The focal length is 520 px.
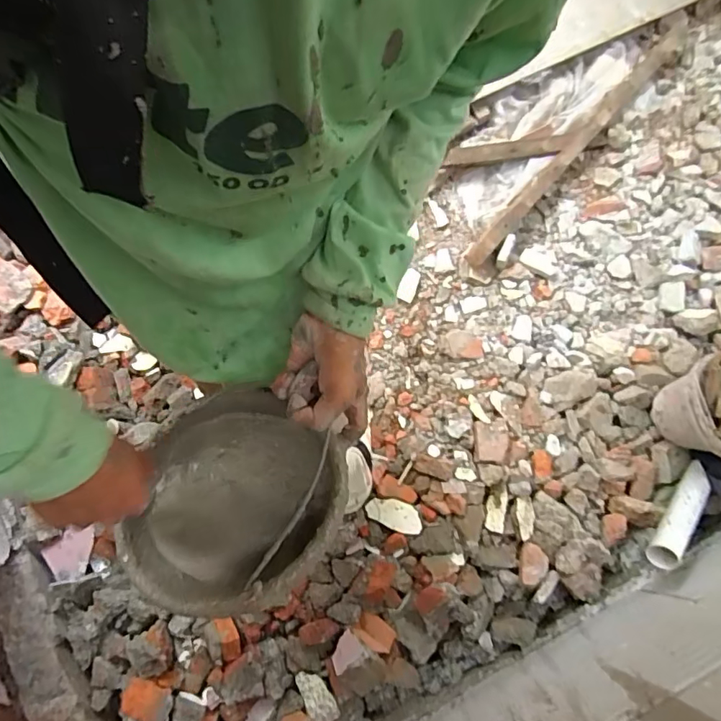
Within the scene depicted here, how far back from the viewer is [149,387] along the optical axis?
1.341 meters

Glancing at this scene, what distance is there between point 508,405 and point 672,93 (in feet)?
3.370

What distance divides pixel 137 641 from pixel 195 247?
3.807 ft

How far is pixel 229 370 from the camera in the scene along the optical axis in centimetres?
57.6

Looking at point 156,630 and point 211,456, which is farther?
point 156,630

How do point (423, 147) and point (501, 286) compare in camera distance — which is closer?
point (423, 147)

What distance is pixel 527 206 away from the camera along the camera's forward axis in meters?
1.466

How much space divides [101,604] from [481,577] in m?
0.924

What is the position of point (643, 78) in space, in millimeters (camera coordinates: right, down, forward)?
(789, -791, 1587)

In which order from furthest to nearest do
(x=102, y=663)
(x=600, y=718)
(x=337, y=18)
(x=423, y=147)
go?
1. (x=102, y=663)
2. (x=600, y=718)
3. (x=423, y=147)
4. (x=337, y=18)

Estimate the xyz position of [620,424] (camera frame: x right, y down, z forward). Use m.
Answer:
(0.660, 0.168, 1.397)

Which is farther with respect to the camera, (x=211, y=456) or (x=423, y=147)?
(x=211, y=456)

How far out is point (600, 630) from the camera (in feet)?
3.747

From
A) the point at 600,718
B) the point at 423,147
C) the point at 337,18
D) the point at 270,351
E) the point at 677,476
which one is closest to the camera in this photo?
the point at 337,18

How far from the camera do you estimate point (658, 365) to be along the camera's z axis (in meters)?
1.407

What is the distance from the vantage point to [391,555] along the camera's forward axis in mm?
1275

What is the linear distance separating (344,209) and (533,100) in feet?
4.607

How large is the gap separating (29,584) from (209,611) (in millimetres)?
986

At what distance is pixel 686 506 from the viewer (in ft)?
3.963

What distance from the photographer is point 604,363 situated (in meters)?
1.416

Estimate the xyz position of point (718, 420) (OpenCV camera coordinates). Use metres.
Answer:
(0.754, 0.130, 1.178)

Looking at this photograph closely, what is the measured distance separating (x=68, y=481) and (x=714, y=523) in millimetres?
1531

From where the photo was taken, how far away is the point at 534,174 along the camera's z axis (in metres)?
1.493
